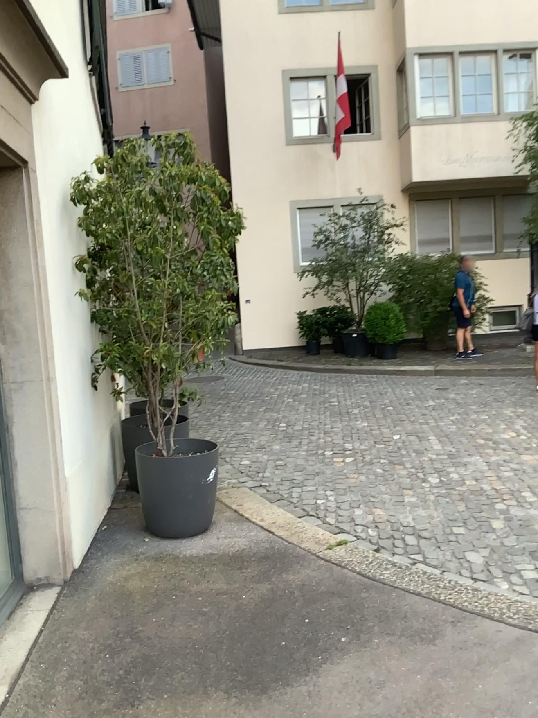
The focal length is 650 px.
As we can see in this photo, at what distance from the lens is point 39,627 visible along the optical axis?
9.69 feet

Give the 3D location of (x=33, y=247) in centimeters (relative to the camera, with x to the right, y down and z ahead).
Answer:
(-120, -57, 334)

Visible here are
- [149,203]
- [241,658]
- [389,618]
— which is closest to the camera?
[241,658]

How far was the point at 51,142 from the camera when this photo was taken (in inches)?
148

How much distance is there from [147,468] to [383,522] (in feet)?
5.14

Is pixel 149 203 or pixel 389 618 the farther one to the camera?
pixel 149 203

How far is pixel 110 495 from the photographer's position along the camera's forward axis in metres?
4.90

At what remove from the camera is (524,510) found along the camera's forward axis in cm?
432

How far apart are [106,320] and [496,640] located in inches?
129

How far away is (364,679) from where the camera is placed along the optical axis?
248 cm

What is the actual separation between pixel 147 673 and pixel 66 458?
138 centimetres

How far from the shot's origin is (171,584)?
133 inches

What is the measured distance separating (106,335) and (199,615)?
2.34 m

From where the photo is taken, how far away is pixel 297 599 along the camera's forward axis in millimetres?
3186

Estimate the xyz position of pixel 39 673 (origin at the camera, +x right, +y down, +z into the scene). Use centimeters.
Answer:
(-91, 125, 260)

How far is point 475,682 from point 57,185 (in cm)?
338

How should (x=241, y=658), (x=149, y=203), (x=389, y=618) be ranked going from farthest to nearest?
1. (x=149, y=203)
2. (x=389, y=618)
3. (x=241, y=658)

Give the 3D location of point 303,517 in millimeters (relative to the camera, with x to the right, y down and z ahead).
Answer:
(232, 1068, 4406)

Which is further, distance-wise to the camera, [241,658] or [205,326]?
[205,326]

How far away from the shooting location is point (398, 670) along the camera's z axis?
2544 mm

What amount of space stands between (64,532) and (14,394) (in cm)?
78

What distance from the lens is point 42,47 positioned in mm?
3319
